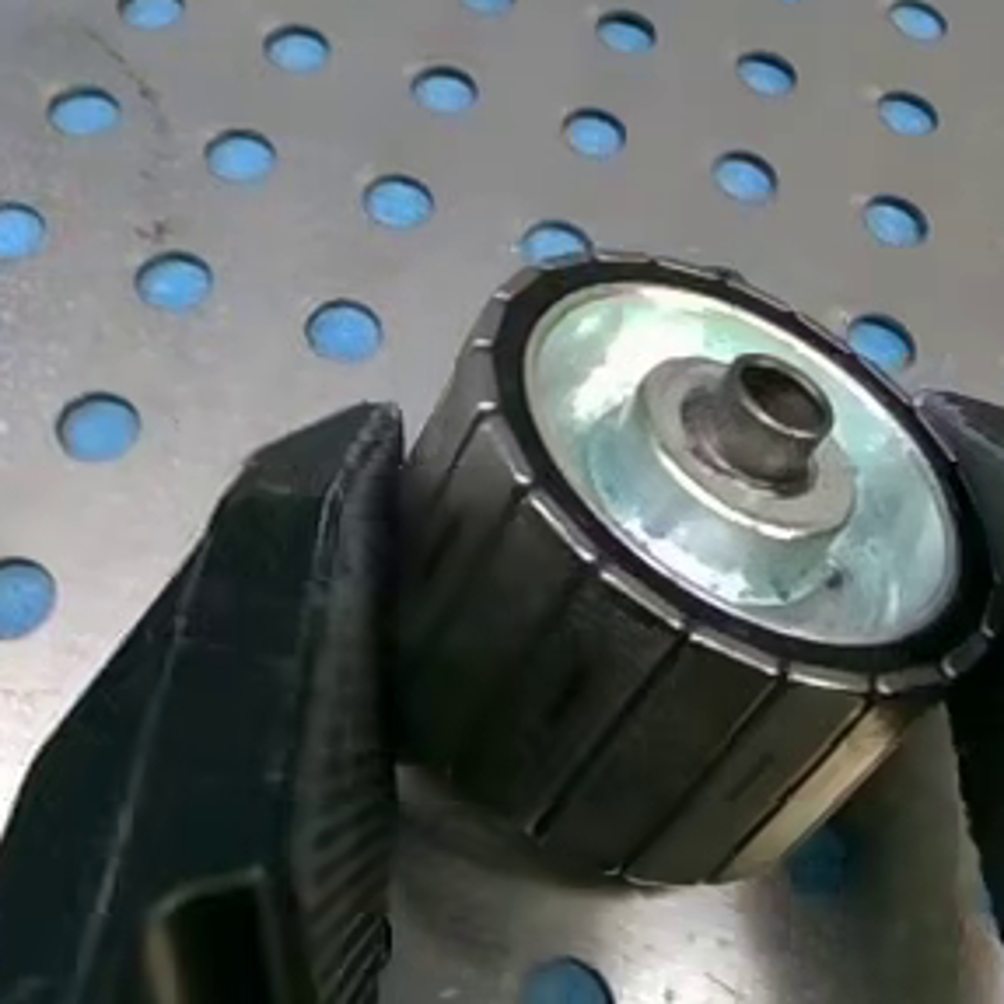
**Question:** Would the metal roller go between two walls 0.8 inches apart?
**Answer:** no

